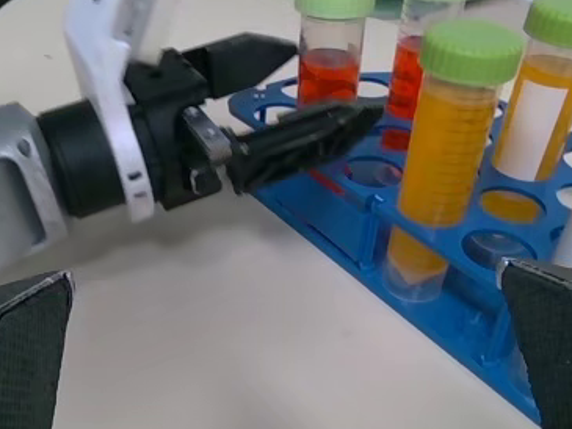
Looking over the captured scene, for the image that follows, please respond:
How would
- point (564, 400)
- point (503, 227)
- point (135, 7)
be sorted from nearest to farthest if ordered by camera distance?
point (564, 400) < point (135, 7) < point (503, 227)

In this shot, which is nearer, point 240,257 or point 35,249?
point 35,249

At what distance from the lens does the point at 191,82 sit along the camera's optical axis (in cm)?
24.5

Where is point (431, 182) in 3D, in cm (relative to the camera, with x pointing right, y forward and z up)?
(5.6, 24.9, 1.2)

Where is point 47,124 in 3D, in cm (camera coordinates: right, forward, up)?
(-8.9, 23.1, 3.4)

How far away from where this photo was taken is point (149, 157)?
0.792 feet

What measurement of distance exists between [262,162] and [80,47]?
0.270 ft

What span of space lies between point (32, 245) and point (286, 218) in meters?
0.133

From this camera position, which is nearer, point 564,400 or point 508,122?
point 564,400

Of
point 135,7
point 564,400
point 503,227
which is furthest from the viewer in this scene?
point 503,227

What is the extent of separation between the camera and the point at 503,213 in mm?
272

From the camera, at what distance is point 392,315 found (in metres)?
0.277

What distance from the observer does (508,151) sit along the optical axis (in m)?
0.289

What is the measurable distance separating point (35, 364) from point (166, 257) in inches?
8.59

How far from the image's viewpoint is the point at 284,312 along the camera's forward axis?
27.3cm

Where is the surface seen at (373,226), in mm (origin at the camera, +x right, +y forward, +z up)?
(38, 280, -5)

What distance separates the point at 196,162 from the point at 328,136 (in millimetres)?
59

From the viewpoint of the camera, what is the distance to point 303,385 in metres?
0.238

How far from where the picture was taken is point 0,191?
0.220 m

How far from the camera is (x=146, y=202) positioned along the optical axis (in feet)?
0.815

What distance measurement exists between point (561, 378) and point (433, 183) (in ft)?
0.555

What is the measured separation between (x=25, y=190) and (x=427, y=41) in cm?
15.4

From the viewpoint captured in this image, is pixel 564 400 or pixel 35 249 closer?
pixel 564 400
